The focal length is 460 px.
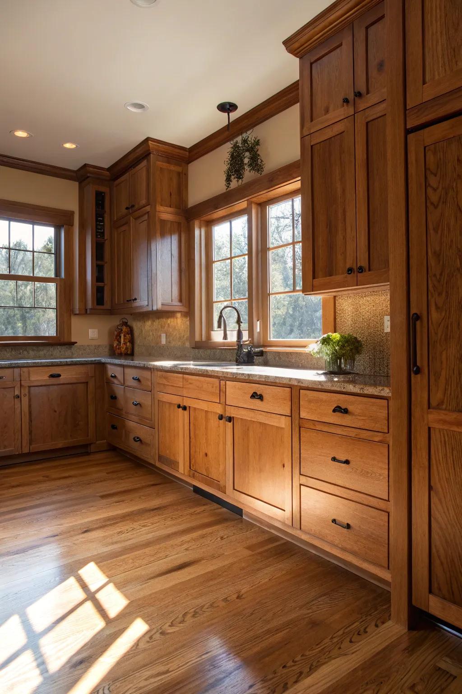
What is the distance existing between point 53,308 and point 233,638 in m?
3.84

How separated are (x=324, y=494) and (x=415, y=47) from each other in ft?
6.04

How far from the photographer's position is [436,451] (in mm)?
1641

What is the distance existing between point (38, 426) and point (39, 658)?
107 inches

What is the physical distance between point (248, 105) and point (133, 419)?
261 cm

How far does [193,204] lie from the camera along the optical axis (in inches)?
164

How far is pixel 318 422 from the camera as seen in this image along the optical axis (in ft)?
7.10

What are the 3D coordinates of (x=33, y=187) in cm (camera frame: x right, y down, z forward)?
(-196, -158, 457)

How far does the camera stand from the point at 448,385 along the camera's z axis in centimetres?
161

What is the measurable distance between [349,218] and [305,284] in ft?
1.38

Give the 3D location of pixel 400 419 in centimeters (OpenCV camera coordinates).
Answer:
(64, 27, 174)

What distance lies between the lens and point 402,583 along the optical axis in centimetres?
173

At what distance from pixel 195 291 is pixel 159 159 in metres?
1.20

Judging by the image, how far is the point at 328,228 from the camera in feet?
7.76

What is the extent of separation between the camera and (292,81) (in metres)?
3.00

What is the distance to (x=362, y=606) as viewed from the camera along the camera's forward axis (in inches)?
73.6

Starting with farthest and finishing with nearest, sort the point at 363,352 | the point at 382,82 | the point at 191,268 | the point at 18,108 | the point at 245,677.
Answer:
1. the point at 191,268
2. the point at 18,108
3. the point at 363,352
4. the point at 382,82
5. the point at 245,677

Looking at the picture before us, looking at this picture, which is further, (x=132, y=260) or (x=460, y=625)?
(x=132, y=260)

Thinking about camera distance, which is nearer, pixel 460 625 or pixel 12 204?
pixel 460 625

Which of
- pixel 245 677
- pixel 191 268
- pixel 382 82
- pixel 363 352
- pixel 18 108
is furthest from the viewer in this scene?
pixel 191 268

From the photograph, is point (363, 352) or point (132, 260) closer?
point (363, 352)

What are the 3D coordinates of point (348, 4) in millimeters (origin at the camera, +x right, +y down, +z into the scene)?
(557, -1627, 2193)

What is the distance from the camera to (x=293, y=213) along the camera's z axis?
320 cm
